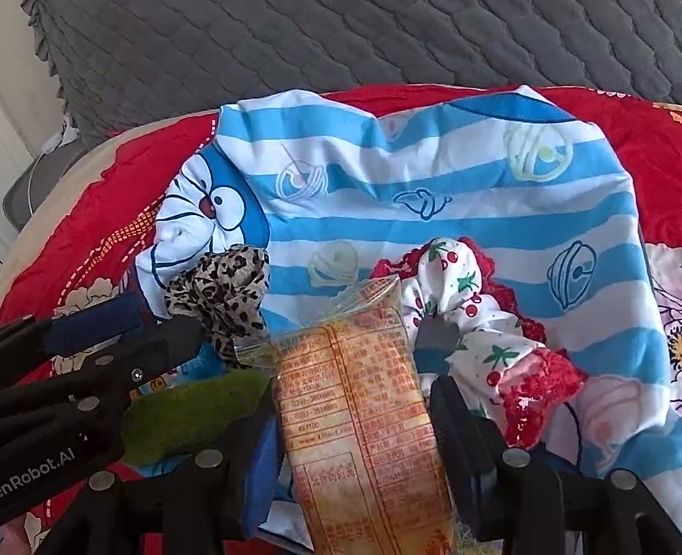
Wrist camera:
> Range to the point at 329,530? Tell me briefly.
It's about 0.084 meters away.
> Report the point-to-point distance between the point at 480,83 and the snack packet seen at 367,449. Tell me briefly.
Around 0.433 meters.
